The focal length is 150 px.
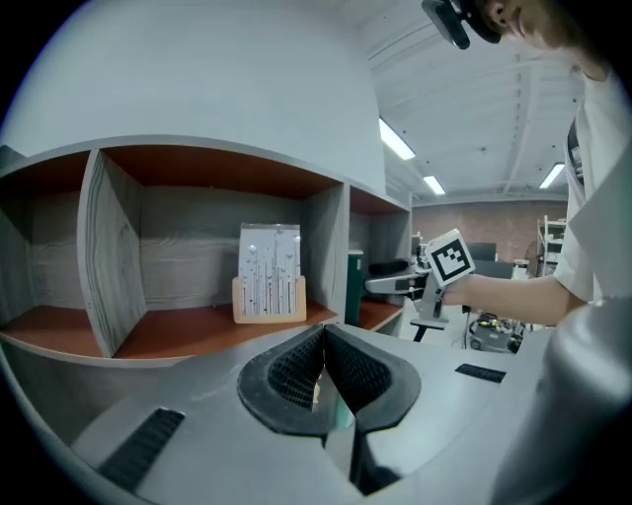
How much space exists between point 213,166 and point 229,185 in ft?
0.23

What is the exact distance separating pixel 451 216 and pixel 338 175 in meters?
5.54

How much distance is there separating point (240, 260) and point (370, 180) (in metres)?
0.47

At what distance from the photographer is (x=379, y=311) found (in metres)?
0.38

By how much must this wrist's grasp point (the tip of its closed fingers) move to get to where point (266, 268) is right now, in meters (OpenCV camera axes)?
(-0.084, -0.030, 0.098)

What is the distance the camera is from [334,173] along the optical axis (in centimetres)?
20.0

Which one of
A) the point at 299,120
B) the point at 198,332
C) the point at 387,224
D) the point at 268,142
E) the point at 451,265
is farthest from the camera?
the point at 387,224

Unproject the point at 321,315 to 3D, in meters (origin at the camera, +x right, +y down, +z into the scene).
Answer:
(0.004, 0.099, 0.227)

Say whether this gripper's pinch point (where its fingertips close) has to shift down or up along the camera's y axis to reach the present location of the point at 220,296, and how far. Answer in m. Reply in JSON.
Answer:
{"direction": "down", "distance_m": 0.025}

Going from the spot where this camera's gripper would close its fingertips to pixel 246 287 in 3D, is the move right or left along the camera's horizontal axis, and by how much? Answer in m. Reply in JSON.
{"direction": "left", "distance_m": 0.111}

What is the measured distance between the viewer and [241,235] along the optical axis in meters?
0.21

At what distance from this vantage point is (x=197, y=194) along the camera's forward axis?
0.20 metres

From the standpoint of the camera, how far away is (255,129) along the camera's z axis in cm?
24.0

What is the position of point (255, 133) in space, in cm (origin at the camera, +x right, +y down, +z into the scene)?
(-12.9, -24.2, 24.1)

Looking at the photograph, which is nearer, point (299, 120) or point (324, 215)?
point (324, 215)

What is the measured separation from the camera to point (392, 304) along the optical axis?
1.366ft

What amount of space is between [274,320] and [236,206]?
0.667 feet

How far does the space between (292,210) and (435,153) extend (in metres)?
3.39

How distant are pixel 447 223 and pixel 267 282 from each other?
18.430 ft

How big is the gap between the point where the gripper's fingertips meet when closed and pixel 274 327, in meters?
0.11

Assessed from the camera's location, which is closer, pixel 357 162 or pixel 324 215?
pixel 324 215

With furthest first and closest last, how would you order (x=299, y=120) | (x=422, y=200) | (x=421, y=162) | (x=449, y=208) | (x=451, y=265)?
(x=422, y=200)
(x=449, y=208)
(x=421, y=162)
(x=299, y=120)
(x=451, y=265)

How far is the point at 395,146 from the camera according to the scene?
5.276 feet

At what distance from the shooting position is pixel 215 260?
228 millimetres

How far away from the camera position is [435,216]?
162.49 inches

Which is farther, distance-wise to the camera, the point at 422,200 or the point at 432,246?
the point at 422,200

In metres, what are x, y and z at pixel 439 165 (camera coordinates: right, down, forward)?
(2.599, -1.891, 2.413)
